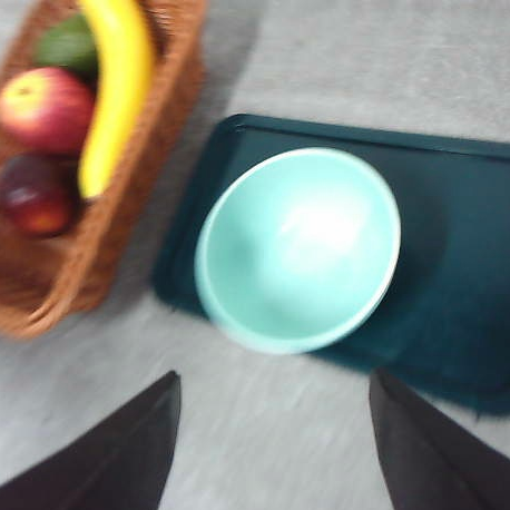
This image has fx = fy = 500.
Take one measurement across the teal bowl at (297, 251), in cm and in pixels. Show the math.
Real span ≈ 12.4 cm
Edge pixels: (297, 149), (297, 353)
Apparent span = 353 - 149 = 204 px
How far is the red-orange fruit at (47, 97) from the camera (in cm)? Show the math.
Real span ≈ 6.6 cm
Edge pixels: (31, 147), (57, 68)
Apparent span = sqrt((57 - 31)^2 + (147 - 68)^2) = 83 px
Distance = focal length * real span / apparent span = 500 * 6.6 / 83 = 39.8 cm
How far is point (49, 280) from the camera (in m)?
0.413
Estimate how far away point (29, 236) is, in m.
0.402
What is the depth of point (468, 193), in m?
0.315
